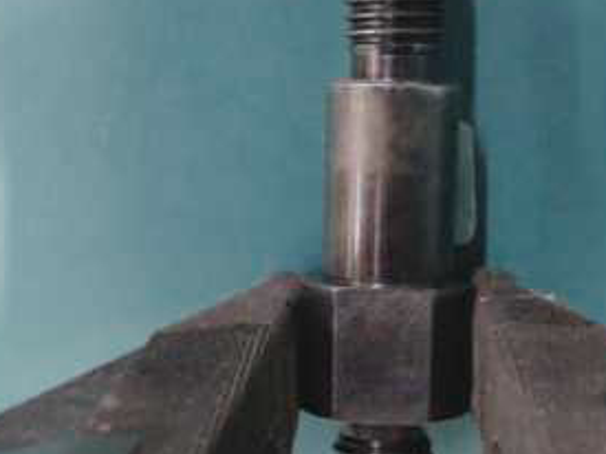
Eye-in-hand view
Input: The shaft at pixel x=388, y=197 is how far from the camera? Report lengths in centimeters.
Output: 16 centimeters
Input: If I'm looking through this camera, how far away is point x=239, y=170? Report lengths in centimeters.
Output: 17 centimeters
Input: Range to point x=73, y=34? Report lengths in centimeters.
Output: 17 centimeters
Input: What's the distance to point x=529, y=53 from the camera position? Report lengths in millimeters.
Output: 163 millimeters
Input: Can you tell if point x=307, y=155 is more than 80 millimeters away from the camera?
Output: yes
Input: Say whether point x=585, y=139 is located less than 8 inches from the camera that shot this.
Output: yes
